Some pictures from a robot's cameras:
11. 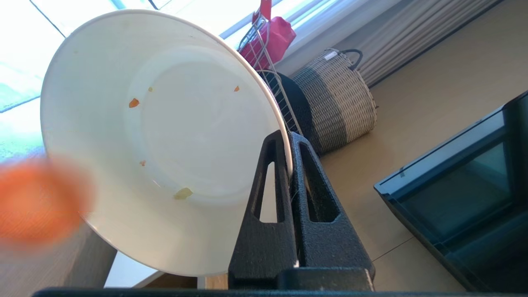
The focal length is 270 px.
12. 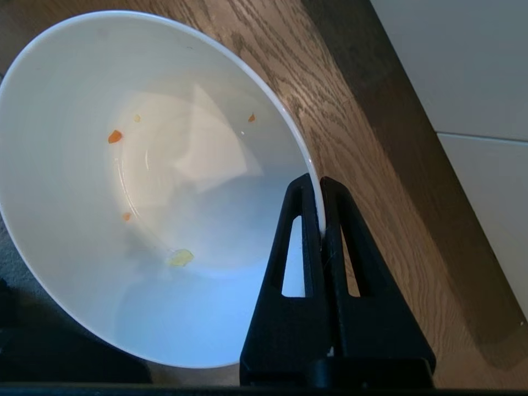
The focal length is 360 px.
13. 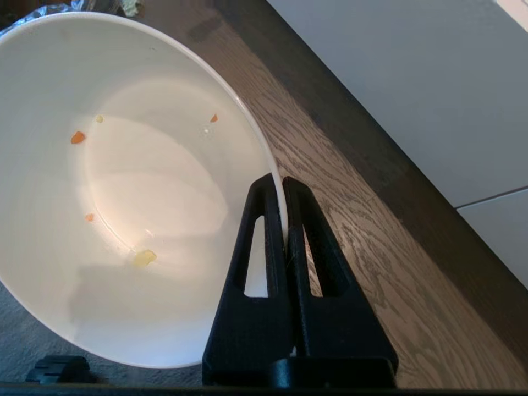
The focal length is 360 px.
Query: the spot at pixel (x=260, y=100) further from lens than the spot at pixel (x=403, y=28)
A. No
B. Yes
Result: B. Yes
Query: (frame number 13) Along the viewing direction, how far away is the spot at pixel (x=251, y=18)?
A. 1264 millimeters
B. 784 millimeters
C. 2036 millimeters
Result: B. 784 millimeters
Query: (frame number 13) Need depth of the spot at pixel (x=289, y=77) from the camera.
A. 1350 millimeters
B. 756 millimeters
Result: B. 756 millimeters
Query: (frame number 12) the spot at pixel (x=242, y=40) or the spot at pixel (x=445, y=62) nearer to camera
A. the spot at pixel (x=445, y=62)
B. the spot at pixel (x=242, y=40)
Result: A. the spot at pixel (x=445, y=62)
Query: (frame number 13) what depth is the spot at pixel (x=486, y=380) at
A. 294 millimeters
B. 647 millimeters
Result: B. 647 millimeters
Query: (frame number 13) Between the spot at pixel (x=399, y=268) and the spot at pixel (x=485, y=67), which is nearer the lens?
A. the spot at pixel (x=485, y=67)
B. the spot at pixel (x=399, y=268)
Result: A. the spot at pixel (x=485, y=67)
